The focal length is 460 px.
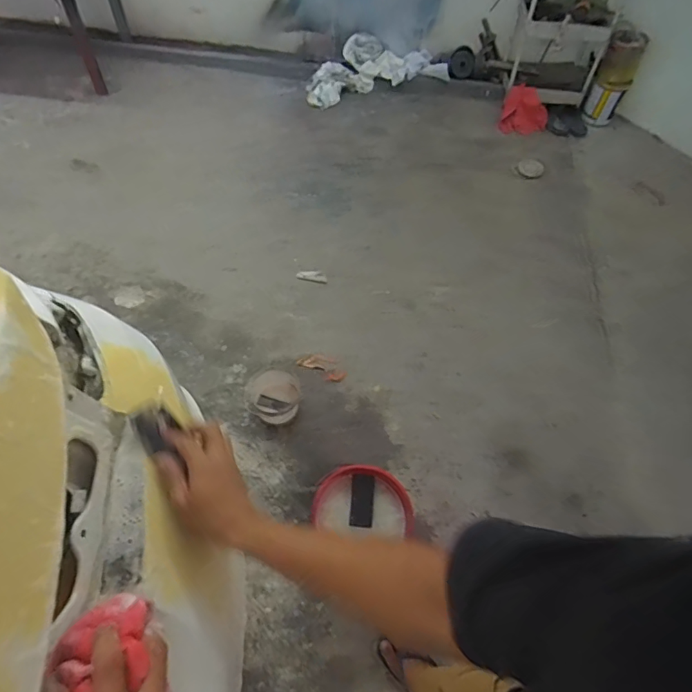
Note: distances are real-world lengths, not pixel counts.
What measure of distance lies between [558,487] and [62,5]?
289.8cm

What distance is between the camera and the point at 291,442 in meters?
1.528

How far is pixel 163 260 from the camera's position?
6.142ft

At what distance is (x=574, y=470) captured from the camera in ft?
5.007

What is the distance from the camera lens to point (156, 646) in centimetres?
37.0

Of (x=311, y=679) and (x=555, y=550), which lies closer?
(x=555, y=550)

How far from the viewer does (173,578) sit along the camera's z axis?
48.3 centimetres

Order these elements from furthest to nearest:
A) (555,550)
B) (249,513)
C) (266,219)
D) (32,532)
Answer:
(266,219) → (249,513) → (555,550) → (32,532)

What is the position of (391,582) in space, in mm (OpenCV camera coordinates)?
(41, 215, 418)

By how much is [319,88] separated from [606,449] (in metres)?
2.284

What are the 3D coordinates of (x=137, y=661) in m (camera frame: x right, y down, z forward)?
(-0.160, 0.242, 0.352)

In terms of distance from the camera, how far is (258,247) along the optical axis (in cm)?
194.0

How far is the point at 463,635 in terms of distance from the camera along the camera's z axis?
1.261 ft

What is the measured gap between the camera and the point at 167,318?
174.6cm

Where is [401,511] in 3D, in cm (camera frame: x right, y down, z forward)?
(15.1, 44.8, 124.3)

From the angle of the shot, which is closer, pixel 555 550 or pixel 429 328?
pixel 555 550

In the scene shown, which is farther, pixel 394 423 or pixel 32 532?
pixel 394 423

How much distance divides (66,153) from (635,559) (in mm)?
2532

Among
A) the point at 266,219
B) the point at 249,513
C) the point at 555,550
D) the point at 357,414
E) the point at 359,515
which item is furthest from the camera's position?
the point at 266,219

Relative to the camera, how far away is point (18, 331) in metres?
0.368

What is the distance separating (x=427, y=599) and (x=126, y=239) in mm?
1931

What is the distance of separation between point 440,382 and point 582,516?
0.612m

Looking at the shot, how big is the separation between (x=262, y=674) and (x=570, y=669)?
114.6 centimetres
